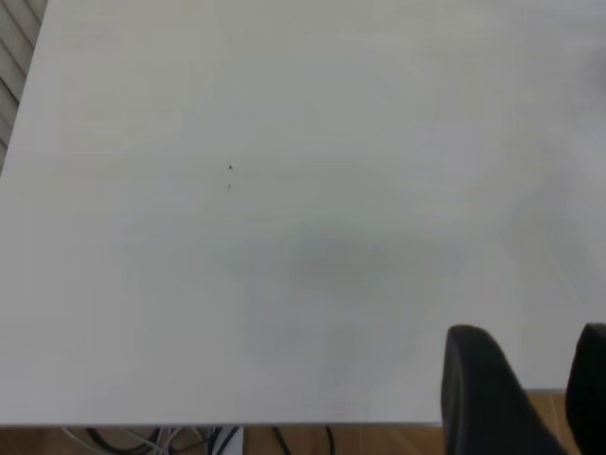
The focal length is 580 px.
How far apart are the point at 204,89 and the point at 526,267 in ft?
1.172

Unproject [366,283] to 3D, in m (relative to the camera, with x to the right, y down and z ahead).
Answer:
(0.050, 0.043, 0.500)

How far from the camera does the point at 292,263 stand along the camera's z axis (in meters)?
0.509

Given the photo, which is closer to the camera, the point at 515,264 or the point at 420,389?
the point at 420,389

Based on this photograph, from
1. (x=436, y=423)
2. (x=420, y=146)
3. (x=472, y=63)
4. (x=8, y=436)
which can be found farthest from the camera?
(x=8, y=436)

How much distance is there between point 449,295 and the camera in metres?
0.494

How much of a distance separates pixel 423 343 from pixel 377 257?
8.4 cm

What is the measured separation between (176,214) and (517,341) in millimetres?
315

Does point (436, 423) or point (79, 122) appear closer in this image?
point (436, 423)

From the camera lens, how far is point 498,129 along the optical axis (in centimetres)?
57.0

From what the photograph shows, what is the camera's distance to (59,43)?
63.0 cm

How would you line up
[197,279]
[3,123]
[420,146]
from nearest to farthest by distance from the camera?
[197,279] → [420,146] → [3,123]

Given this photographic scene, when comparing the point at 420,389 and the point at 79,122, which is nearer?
the point at 420,389

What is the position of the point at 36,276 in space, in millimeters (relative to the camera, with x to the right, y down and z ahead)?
(-237, 36, 509)

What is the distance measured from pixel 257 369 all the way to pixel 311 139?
22.9cm

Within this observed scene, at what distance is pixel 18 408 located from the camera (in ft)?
1.504

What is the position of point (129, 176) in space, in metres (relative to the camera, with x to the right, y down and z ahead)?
(-0.171, -0.055, 0.553)

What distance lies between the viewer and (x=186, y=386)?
46.3cm

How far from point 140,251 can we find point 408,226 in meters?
0.241

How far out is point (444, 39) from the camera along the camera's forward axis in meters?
0.623

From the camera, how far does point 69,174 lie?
555 millimetres

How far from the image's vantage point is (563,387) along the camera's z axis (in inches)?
17.97

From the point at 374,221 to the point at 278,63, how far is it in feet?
0.685
